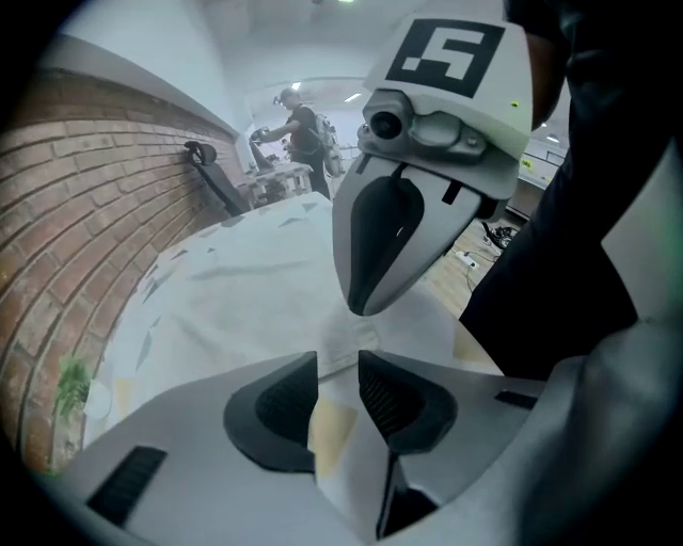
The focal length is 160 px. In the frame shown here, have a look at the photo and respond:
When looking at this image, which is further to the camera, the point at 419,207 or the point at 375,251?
the point at 375,251

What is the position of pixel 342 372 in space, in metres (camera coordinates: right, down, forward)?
(0.003, 0.080, 0.117)

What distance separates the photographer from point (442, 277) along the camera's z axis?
3.560 feet

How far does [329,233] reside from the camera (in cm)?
27.8

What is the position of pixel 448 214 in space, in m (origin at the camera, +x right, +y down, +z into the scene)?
(0.070, -0.037, 0.087)

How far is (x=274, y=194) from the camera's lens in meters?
1.28

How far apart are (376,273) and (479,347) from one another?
4.60 inches

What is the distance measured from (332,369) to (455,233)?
0.13 metres

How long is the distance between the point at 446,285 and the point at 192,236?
1.42m

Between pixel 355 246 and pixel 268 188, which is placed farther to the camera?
pixel 268 188

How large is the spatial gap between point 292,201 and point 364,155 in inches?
15.54

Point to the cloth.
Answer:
(332, 426)

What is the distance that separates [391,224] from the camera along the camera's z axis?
0.13 metres

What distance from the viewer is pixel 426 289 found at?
6.43 inches

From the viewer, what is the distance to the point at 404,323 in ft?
0.46

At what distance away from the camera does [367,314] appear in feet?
0.38

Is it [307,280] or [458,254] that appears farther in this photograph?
[458,254]

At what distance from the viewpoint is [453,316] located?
0.14m
